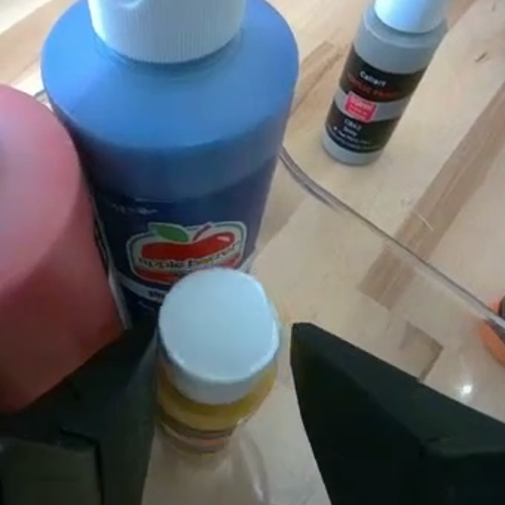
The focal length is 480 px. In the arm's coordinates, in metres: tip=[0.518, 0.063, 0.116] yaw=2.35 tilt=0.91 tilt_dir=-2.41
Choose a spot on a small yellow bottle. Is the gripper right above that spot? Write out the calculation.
Small yellow bottle: pixel (208, 401)
Where the gripper would land: (226, 341)
Error right in the image ≈ -0.004 m
Error up in the image ≈ -0.013 m
Image right, in the arm's axes = (cos(yaw), sin(yaw)) = (cos(2.35), sin(2.35)) = (-0.703, 0.711)
Image up, in the arm's axes = (-sin(yaw), cos(yaw)) = (-0.711, -0.703)
Move = error right · image right + error up · image up = -0.004 · (-0.703, 0.711) + (-0.013) · (-0.711, -0.703) = (0.012, 0.006) m
New position = tip + move = (0.518, 0.063) + (0.012, 0.006) = (0.530, 0.069) m
Distance to move = √(0.012² + 0.006²) = 0.013 m
Lined up (within 0.02 m)? 0.013 < 0.02, so yes
